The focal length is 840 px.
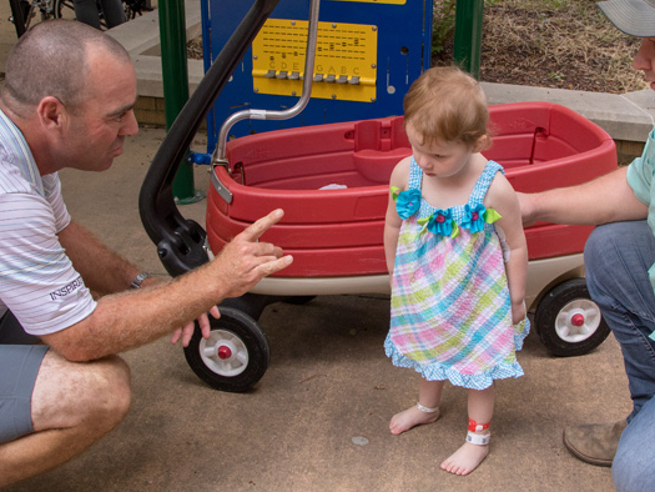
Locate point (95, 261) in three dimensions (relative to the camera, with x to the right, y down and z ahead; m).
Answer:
(-0.63, 0.04, 2.28)

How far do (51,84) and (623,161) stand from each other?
2883 millimetres

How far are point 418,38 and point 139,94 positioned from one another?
1.72 m

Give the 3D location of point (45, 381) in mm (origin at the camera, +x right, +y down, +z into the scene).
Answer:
(-601, 289, 1795)

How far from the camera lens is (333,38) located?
3169 millimetres

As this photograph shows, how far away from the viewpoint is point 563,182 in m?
2.31

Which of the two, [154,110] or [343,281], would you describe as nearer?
[343,281]

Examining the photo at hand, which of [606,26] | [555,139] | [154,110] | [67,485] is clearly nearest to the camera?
[67,485]

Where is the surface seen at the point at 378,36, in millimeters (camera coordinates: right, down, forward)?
(190, -774, 3130)

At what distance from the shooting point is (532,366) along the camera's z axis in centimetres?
259

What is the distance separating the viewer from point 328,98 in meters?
3.28

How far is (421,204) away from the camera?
204cm

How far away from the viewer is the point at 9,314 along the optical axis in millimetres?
2120

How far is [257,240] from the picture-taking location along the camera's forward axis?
2159 millimetres

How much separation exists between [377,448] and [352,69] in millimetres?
1537

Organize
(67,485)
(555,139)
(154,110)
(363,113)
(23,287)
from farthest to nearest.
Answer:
(154,110)
(363,113)
(555,139)
(67,485)
(23,287)

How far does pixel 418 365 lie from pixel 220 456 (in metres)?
0.58

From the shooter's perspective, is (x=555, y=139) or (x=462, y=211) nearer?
(x=462, y=211)

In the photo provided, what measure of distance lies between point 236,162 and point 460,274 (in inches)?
35.1

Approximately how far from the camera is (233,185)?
7.48ft

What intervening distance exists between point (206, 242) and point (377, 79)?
104 centimetres

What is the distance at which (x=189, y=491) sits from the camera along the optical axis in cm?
211
